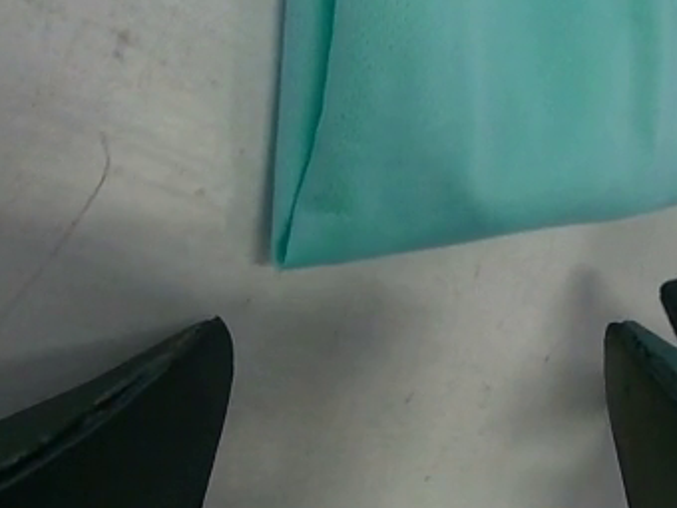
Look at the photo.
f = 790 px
I need to know: is the point at column 488, row 44 nearer the camera than the point at column 225, row 36 is?
[A] Yes [B] No
Answer: B
Nearer to camera: the point at column 265, row 281, or the point at column 130, row 252?
[A] the point at column 265, row 281 [B] the point at column 130, row 252
Answer: B
The point at column 478, row 124 or the point at column 427, row 387: which one is farther away from the camera?
[A] the point at column 427, row 387 [B] the point at column 478, row 124
Answer: A
Estimate how far the point at column 225, row 36 lies from the point at column 130, row 252 in the physical scene.
[A] 5.0 inches [B] 1.0 inches [C] 2.9 inches [D] 1.7 inches
Answer: D
need distance the point at column 289, row 4 to the point at column 265, row 281
[A] 3.7 inches [B] 1.3 inches [C] 6.2 inches [D] 2.2 inches
Answer: D
Estimate depth: the point at column 289, row 4.
[A] 6.0 inches [B] 3.5 inches
Answer: A
